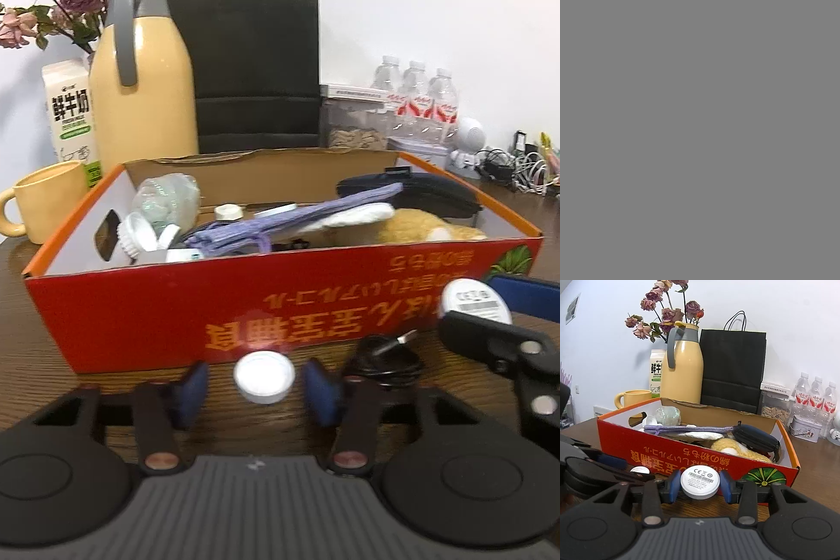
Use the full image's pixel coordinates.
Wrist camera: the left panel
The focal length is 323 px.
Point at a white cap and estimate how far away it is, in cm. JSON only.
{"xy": [265, 376], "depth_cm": 15.8}
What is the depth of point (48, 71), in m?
0.332
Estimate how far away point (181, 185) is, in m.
0.283
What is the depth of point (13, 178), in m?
0.569
